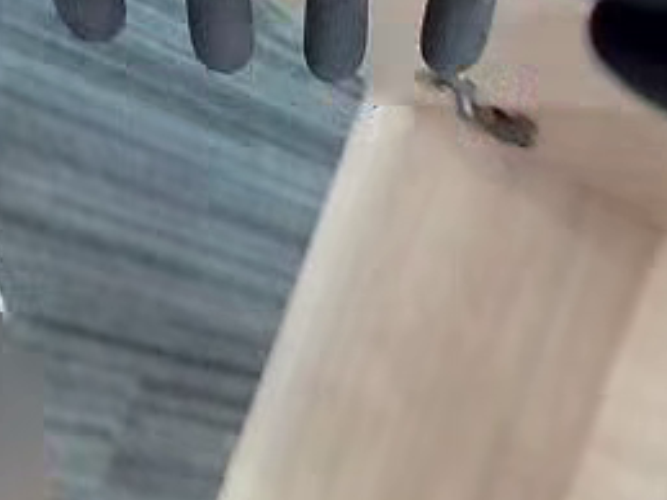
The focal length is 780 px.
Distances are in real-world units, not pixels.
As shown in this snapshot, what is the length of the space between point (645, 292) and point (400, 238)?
294 millimetres

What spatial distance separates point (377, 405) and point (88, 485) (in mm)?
257

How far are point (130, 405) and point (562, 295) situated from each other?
1.386ft

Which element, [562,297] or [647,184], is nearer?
[647,184]

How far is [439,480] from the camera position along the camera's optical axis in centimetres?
75.2

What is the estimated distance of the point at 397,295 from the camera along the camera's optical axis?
698 millimetres

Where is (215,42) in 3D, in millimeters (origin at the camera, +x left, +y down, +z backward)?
(24, -42, -156)

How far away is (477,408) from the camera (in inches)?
29.79

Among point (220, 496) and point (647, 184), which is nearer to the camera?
point (647, 184)

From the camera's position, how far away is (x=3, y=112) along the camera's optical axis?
22.92 inches

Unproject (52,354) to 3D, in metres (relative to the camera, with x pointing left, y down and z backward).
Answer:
(0.227, 0.083, -0.635)

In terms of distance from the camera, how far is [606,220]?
78.5 cm

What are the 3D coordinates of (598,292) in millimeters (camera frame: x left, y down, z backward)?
(-267, 41, -799)

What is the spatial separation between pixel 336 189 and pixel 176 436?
262 millimetres

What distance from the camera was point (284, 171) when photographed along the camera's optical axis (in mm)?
702

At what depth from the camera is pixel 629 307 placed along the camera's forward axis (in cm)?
82.3

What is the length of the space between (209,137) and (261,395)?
0.235 m

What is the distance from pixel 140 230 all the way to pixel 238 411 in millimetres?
195

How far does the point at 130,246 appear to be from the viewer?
648 millimetres

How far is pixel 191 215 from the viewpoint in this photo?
66.9cm
